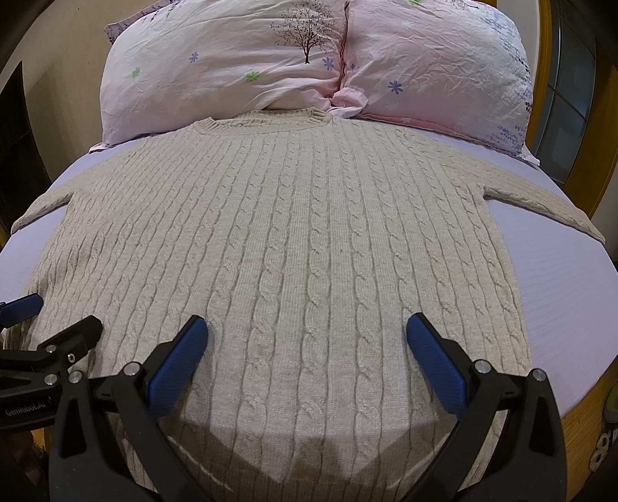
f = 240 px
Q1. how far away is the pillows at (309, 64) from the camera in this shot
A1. Around 12.7 inches.

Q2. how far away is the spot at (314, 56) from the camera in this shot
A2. Around 12.6 inches.

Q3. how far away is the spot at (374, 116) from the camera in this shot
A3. Around 13.8 inches.

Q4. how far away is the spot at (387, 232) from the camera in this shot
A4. Around 6.6 inches.

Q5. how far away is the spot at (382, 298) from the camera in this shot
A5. Around 5.2 inches.

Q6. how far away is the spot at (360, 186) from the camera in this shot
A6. Around 8.1 inches.

